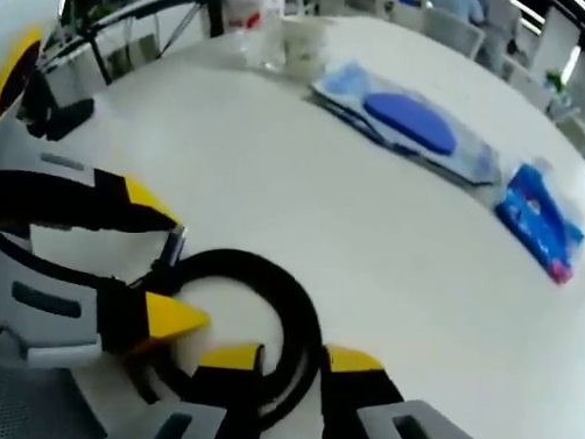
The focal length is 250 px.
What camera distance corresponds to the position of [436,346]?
0.387 ft

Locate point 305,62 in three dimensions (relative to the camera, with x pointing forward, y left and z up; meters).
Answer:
(0.253, -0.017, 0.190)

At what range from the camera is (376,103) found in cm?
23.6

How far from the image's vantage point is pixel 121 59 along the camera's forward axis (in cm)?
131.2

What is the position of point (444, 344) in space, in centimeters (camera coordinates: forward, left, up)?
(11.8, -9.6, -7.6)

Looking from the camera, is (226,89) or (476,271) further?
(226,89)

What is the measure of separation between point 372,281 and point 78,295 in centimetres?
14.9

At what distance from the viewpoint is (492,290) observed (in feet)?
0.451

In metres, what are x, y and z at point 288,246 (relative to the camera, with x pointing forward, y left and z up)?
(0.152, 0.002, -0.017)

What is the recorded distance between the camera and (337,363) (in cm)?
7.9

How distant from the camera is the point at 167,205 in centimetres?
16.7

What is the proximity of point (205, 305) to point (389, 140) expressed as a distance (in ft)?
0.662

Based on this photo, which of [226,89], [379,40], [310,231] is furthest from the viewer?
[379,40]

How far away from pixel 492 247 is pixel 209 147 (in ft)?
0.855

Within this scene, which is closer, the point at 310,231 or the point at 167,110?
the point at 310,231

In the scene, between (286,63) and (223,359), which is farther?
(286,63)

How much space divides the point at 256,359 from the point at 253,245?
0.078 meters

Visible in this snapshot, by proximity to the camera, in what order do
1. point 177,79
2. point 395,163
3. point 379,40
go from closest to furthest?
point 395,163 < point 177,79 < point 379,40

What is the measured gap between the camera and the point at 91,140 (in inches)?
8.70

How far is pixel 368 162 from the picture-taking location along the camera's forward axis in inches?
7.80

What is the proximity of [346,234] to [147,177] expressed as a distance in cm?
16.7

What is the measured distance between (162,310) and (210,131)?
178 mm

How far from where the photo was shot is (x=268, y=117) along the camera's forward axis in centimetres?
22.9
